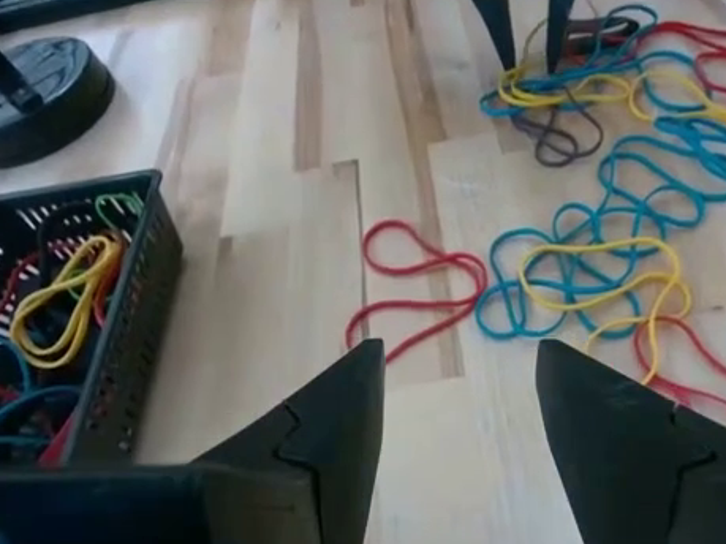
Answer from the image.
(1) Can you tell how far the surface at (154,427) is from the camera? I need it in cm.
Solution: 25.5 centimeters.
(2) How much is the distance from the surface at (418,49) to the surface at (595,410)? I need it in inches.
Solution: 13.9 inches.
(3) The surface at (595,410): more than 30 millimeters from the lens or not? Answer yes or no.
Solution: Yes.
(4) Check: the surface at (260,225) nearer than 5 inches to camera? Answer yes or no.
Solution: No.
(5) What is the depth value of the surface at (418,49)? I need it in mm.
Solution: 376 millimeters.
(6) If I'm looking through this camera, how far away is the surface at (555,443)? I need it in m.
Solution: 0.091 meters.
